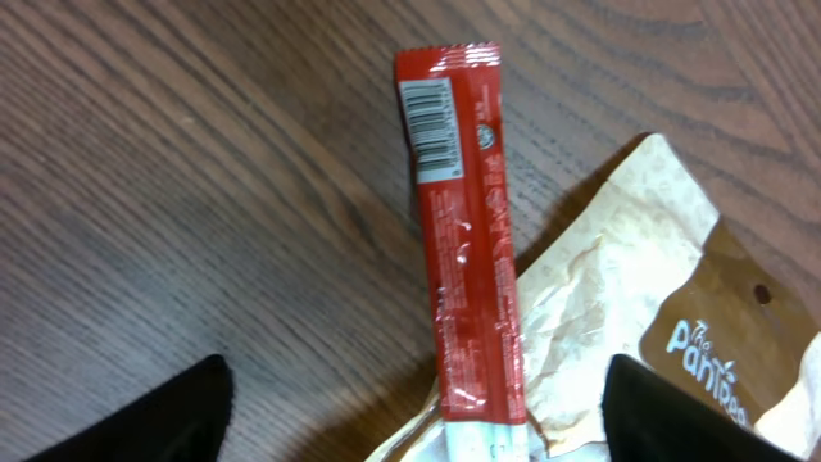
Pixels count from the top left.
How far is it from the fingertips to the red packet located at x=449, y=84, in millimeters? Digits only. 89
